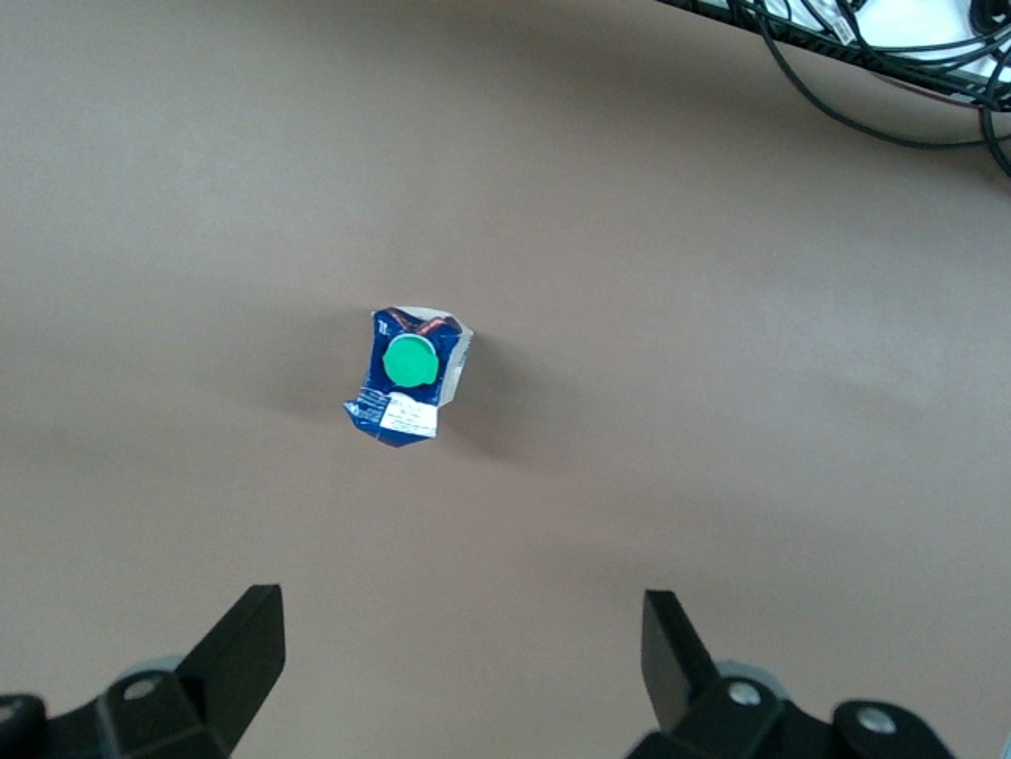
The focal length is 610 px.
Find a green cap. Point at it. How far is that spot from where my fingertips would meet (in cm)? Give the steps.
Where the fingertips would meet: pixel (469, 604), depth ≈ 16.4 cm
Green cap: pixel (408, 359), depth ≈ 39.3 cm
Ahead = object depth − fingertip depth = 39.3 − 16.4 = 22.9 cm
Right of the fingertips ≈ -5.4 cm
Down from the fingertips ≈ -7.4 cm
Total distance = √(ahead² + right² + down²) = √(22.9² + (-5.4)² + (-7.4)²) = 24.7 cm
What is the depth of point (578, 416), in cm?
59.3
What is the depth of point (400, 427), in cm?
39.7
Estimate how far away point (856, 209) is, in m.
0.583
